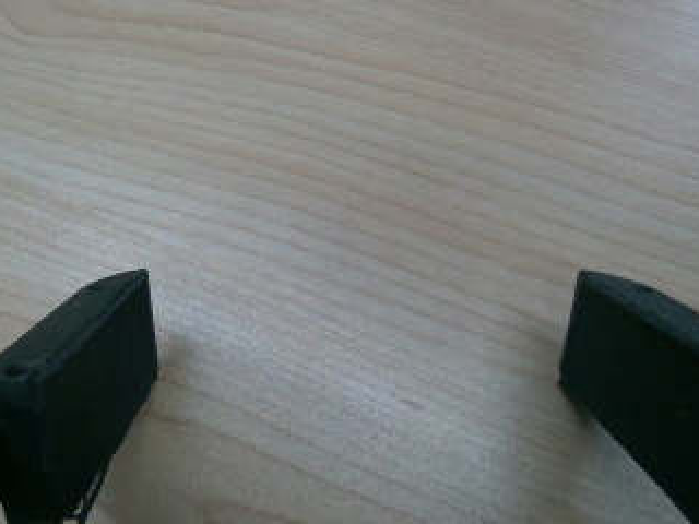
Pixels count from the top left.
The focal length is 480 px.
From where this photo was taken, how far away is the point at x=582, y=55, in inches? approximately 6 inches
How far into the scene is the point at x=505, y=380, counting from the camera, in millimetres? approximately 103 millimetres
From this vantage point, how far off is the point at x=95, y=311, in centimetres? approximately 7 centimetres
